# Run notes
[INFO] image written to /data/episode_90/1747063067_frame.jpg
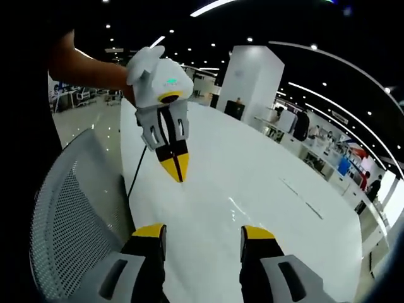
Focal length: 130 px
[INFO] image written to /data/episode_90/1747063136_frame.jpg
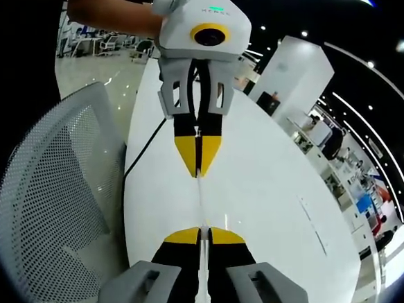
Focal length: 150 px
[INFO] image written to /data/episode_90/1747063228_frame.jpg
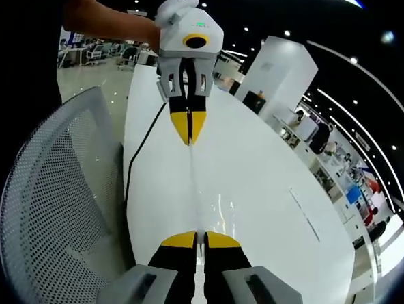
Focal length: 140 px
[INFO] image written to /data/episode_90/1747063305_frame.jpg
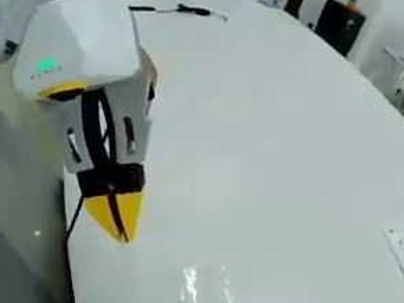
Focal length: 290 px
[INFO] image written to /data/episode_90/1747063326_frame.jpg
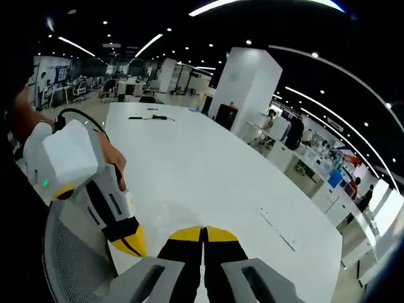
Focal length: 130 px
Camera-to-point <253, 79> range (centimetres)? 212.4 centimetres.
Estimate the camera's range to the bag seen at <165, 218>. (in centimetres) 38.1 centimetres.
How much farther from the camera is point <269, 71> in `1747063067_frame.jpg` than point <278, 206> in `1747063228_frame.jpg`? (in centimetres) 176.1 centimetres.
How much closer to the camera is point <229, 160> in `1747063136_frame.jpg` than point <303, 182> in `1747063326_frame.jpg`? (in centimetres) 272.8 centimetres.
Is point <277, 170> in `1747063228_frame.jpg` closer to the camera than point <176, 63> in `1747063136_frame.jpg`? No.
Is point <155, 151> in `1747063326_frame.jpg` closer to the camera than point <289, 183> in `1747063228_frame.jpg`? No.
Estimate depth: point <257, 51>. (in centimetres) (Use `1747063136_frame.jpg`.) 425.3 centimetres.
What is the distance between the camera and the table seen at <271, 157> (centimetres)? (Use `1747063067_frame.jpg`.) 72.1 centimetres.
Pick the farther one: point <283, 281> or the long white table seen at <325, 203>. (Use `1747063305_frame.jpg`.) The long white table seen at <325, 203>.
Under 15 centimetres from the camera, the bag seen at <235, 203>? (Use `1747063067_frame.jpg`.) No.
